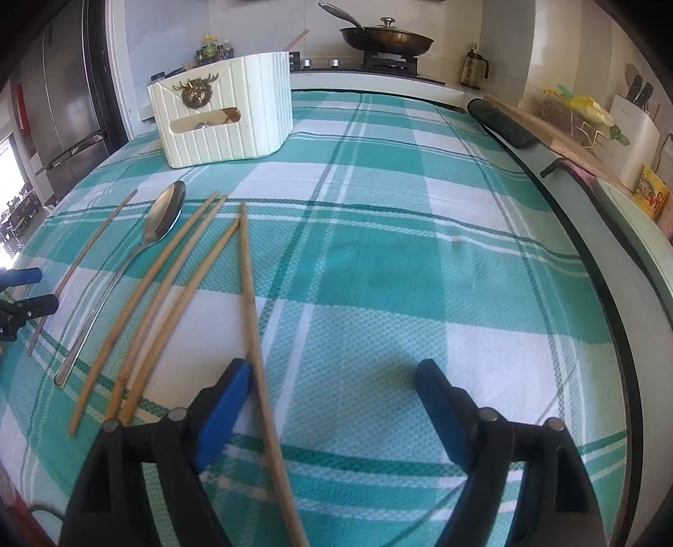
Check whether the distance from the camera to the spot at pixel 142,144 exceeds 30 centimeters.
Yes.
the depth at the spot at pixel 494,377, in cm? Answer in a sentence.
From the lens, the spot at pixel 494,377 is about 11.1 centimeters away.
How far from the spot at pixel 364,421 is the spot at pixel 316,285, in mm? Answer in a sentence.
From the spot at pixel 316,285 to the spot at pixel 364,421 it is 80 millimeters.
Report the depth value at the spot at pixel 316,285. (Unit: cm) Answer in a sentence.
From the lens, the spot at pixel 316,285 is about 15.0 centimeters away.
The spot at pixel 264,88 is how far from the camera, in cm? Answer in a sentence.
The spot at pixel 264,88 sits 19.9 centimeters from the camera.
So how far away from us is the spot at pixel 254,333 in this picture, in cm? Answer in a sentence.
From the lens, the spot at pixel 254,333 is about 13.0 centimeters away.
